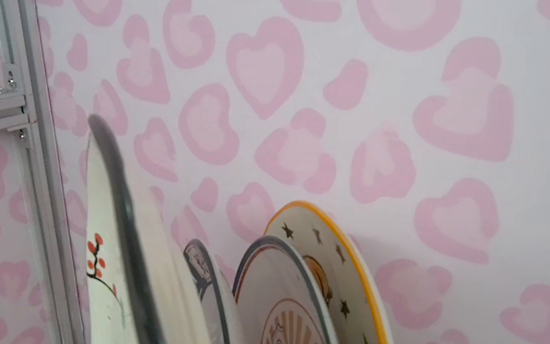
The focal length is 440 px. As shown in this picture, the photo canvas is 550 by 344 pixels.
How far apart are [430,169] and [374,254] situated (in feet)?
0.270

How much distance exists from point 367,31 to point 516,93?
0.111 m

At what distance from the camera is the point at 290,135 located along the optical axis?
0.410 meters

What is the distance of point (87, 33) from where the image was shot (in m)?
0.476

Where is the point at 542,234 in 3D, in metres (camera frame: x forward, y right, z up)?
(0.346, 0.191, -0.046)

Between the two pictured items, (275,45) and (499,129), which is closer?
(499,129)

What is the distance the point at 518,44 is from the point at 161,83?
0.299 meters

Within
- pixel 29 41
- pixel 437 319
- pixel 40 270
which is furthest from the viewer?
pixel 40 270

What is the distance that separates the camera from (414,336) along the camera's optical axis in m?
0.400

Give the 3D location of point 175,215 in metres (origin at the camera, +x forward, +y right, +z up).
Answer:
(0.485, -0.114, -0.047)

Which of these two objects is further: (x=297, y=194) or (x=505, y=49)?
(x=297, y=194)

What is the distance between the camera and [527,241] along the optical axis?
35.1 centimetres

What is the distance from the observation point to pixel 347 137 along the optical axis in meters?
0.390

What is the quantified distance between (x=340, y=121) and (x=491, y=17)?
11.6 centimetres

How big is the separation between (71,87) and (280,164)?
0.888ft

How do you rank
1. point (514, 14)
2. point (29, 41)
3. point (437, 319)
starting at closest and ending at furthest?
point (514, 14) → point (437, 319) → point (29, 41)

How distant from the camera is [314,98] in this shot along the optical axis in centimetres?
39.5

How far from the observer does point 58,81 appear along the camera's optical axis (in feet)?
1.669

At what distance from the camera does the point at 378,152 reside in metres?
0.382

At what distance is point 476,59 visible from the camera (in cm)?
34.4

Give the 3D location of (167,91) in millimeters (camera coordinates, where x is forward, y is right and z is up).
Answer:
(452, -111, 74)

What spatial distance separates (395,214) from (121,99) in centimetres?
30.4

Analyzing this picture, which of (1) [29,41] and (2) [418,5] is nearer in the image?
(2) [418,5]
